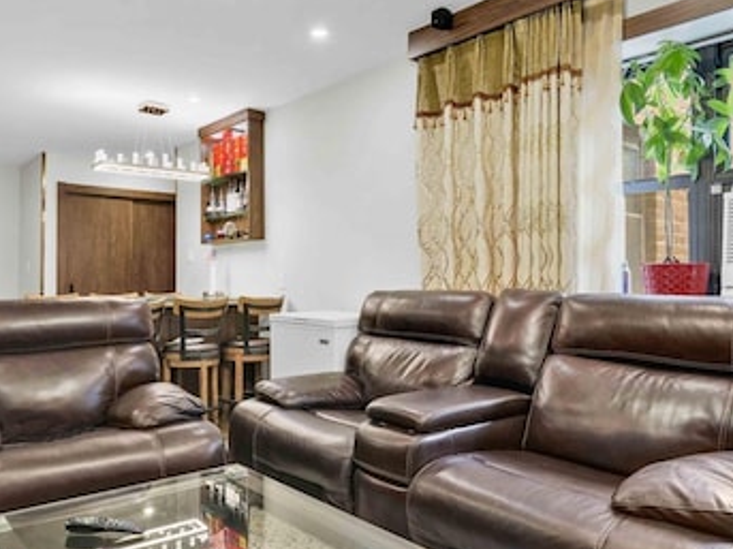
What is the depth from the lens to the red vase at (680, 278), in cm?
259.0
